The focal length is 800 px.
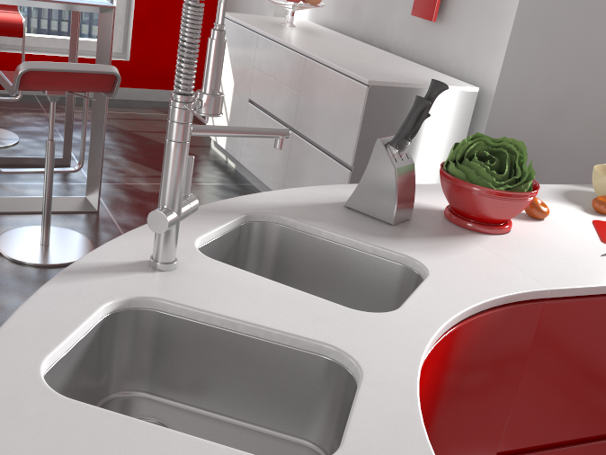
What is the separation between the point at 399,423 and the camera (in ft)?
3.52

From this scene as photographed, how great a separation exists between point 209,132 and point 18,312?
0.43 m

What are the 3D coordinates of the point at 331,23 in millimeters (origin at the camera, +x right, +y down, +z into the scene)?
(178, -1298, 5116)

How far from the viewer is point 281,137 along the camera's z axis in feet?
4.58

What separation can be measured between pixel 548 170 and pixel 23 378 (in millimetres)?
2627

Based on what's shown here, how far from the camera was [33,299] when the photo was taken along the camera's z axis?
1.20 meters

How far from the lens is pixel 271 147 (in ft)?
14.3

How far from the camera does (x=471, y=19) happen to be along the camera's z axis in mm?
3940

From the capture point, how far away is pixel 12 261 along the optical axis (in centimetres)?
324

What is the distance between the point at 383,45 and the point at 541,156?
1.62m

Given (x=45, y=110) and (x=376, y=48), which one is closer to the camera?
(x=376, y=48)

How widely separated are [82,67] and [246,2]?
300 centimetres

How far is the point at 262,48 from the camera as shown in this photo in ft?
14.6

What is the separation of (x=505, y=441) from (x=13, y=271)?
85.1 inches

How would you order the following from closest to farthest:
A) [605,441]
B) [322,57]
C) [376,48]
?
[605,441] < [322,57] < [376,48]

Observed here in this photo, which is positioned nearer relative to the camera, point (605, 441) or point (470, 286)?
point (470, 286)

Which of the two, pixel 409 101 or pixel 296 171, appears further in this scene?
pixel 296 171

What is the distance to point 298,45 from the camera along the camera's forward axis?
13.6 ft

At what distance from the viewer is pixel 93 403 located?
1.27m

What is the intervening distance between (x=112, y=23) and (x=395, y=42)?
1.67 m

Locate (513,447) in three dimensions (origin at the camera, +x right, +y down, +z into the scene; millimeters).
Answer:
(458, 479, 1770)

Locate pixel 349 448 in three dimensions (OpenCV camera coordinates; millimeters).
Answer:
(58, 277, 1004)

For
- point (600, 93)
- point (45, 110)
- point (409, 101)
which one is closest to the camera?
point (600, 93)
